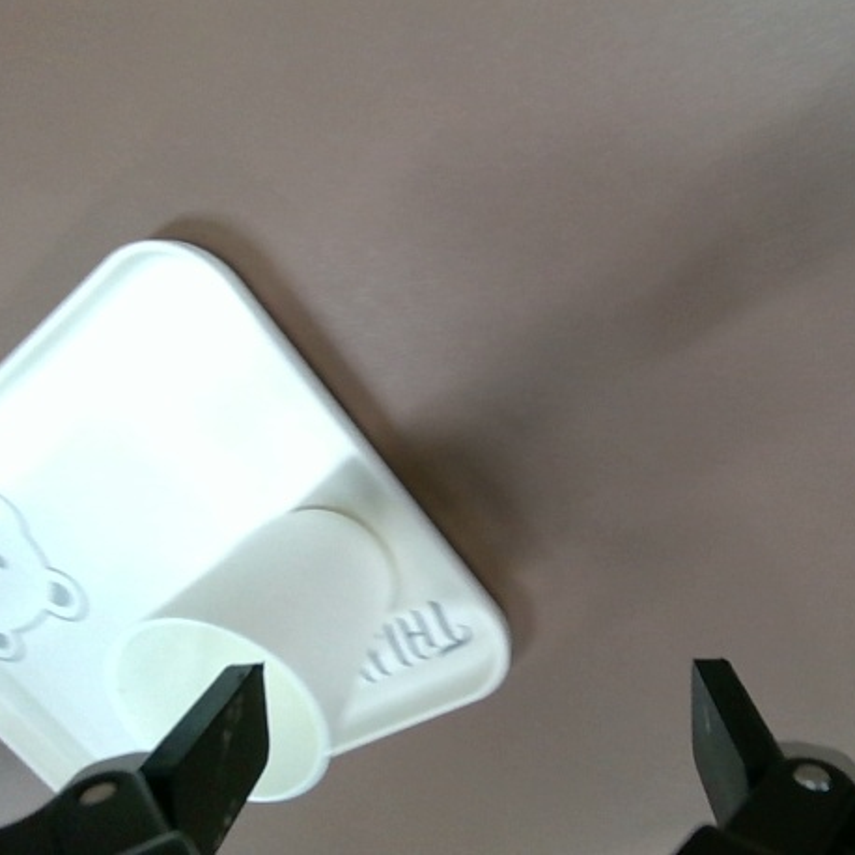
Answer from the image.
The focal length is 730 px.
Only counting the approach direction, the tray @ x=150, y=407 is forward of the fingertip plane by 13.6 centimetres.
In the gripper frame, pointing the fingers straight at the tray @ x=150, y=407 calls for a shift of 14.1 centimetres left and 4.5 centimetres up.
